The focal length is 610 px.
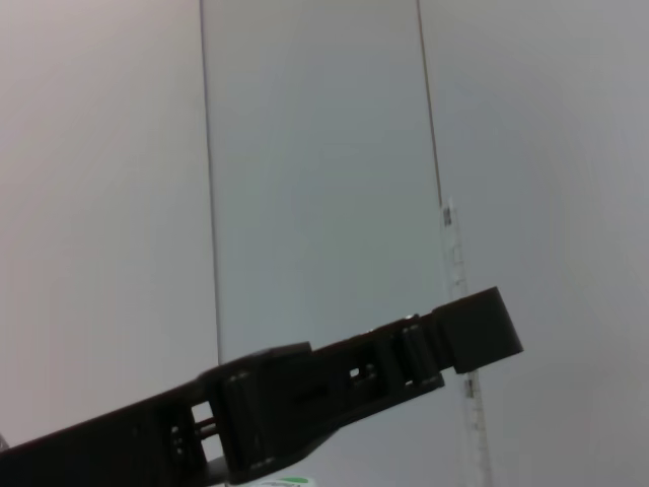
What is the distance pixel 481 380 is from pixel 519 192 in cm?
16.0

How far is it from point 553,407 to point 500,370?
0.165ft

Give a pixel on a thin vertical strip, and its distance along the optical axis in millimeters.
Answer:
[455,274], 540 millimeters

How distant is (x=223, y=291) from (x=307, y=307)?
181 millimetres

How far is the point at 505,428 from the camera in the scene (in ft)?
1.635

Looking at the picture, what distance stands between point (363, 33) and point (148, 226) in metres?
0.367

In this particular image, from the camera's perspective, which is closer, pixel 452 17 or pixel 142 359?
pixel 452 17

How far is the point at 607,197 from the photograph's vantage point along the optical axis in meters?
0.442

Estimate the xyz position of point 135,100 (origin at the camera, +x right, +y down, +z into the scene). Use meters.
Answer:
(-0.258, -0.189, 0.812)

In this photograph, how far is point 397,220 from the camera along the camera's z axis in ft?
1.959

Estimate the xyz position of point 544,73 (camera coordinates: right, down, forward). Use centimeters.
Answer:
(16.6, -13.4, 48.3)

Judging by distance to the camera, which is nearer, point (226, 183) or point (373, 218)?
point (373, 218)

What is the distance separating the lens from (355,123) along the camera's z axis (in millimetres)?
646

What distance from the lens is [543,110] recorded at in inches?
18.98

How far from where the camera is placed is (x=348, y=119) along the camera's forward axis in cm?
65.4

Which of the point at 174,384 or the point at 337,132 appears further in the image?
the point at 174,384

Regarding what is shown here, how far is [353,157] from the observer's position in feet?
2.123

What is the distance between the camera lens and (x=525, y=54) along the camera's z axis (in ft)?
1.627
